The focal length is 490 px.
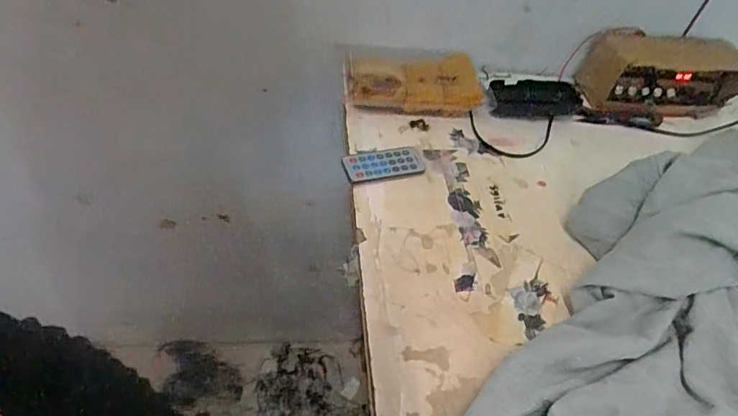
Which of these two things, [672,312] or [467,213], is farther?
[467,213]

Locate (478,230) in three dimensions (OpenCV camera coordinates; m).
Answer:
(0.104, 0.022, 0.462)

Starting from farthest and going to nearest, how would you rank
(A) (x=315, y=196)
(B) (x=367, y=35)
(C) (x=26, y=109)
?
(A) (x=315, y=196) > (C) (x=26, y=109) > (B) (x=367, y=35)

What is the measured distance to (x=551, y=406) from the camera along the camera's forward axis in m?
0.331

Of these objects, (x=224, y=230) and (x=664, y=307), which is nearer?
(x=664, y=307)

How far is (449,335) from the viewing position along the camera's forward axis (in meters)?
0.389

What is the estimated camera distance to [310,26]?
1.768 feet

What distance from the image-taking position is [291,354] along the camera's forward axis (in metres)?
1.137

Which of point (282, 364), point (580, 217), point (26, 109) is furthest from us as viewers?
point (282, 364)

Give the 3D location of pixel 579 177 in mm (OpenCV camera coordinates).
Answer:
(228, -33, 527)

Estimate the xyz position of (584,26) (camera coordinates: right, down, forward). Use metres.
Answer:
(0.273, -0.230, 0.616)

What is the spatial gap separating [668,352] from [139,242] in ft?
2.675

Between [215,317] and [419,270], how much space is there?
2.561ft

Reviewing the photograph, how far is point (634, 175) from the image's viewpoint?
433mm

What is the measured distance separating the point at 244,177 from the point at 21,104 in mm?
307

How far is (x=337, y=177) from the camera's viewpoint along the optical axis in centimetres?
79.7

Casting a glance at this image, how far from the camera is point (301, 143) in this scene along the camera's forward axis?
0.747 m

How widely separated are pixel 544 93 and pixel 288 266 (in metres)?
0.586

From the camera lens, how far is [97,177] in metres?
0.766

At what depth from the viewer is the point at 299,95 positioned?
26.82 inches

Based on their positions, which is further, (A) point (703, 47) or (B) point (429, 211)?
(A) point (703, 47)

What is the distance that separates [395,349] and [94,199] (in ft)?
2.100

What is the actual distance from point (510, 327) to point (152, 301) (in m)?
0.833
